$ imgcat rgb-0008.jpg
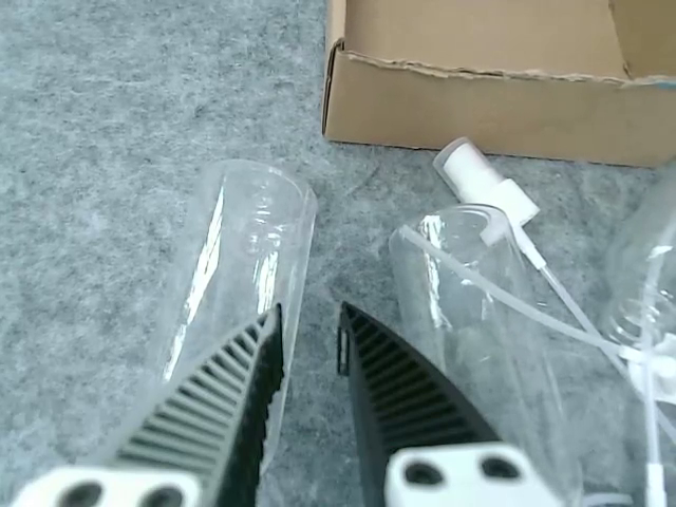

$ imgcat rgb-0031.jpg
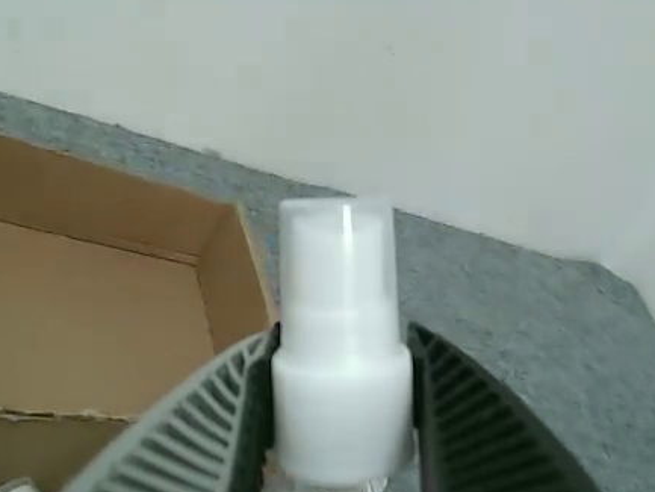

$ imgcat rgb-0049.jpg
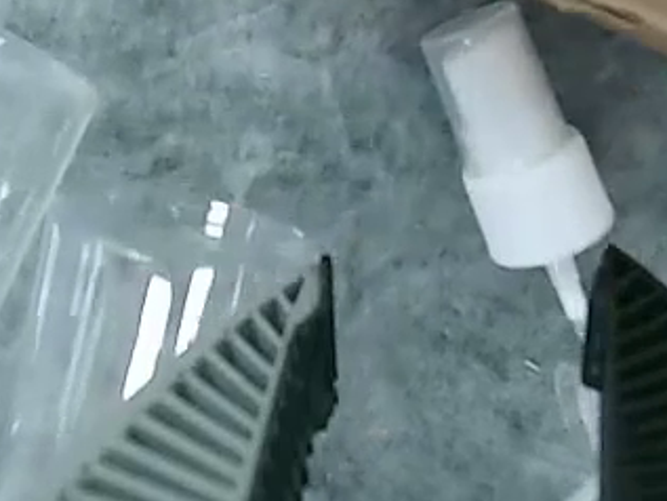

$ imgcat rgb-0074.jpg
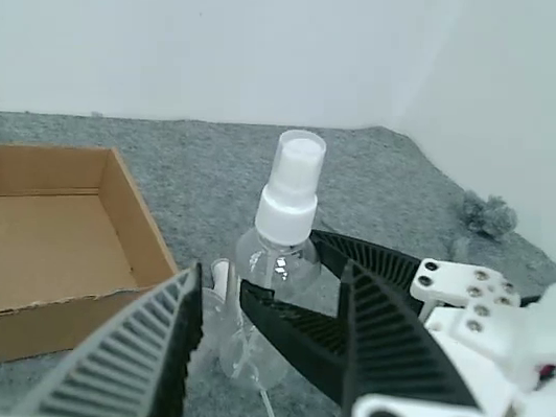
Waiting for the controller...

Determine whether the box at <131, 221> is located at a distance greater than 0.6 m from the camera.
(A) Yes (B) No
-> (B)
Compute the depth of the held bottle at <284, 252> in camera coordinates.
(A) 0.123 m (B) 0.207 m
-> (B)
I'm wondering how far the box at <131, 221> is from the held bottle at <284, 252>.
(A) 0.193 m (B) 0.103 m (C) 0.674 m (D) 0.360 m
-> (A)
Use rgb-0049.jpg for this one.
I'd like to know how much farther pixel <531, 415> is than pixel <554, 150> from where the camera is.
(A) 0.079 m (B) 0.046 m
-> (B)
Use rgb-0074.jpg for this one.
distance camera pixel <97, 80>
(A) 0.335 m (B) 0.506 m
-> (B)
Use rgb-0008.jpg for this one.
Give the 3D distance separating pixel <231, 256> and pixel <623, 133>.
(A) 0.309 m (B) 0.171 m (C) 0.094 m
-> (B)
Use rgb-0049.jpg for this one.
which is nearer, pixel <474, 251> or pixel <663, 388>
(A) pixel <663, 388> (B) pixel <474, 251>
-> (A)
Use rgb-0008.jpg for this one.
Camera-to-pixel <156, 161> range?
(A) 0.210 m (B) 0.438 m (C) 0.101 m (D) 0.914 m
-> (A)
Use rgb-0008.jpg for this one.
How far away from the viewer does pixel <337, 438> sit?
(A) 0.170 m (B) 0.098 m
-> (A)
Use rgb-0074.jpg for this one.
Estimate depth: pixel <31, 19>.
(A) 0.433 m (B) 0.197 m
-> (A)
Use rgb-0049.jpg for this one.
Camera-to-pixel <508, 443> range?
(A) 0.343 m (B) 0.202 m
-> (B)
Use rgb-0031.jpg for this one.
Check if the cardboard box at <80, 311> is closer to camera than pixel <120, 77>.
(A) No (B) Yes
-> (B)
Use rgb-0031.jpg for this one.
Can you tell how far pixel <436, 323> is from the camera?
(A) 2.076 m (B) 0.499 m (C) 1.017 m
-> (B)
